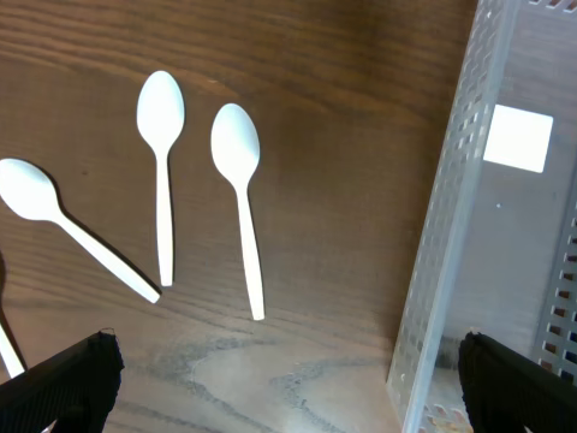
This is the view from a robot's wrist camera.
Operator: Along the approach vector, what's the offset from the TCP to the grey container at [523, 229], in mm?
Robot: 196 millimeters.
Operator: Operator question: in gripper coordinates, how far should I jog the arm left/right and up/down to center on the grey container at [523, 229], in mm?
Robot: 185 millimeters to the right and 69 millimeters down.
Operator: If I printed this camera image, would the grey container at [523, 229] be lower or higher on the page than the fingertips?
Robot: Higher.
